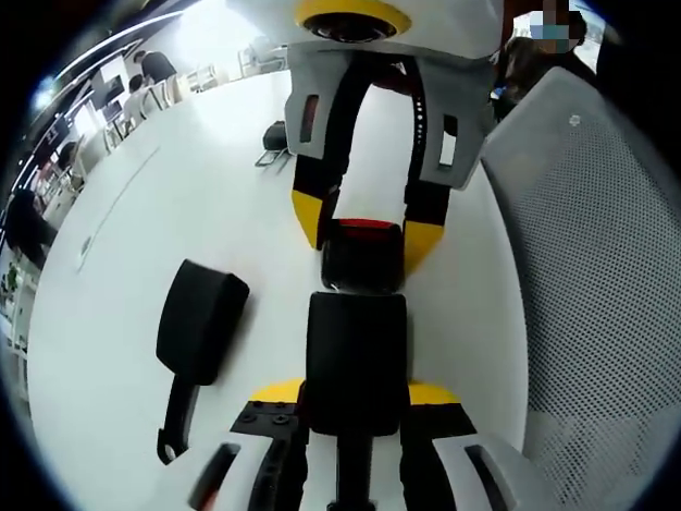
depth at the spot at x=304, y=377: 12.0 cm
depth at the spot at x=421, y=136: 9.6 cm
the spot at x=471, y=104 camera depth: 7.1 cm
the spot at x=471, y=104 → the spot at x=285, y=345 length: 16.1 cm
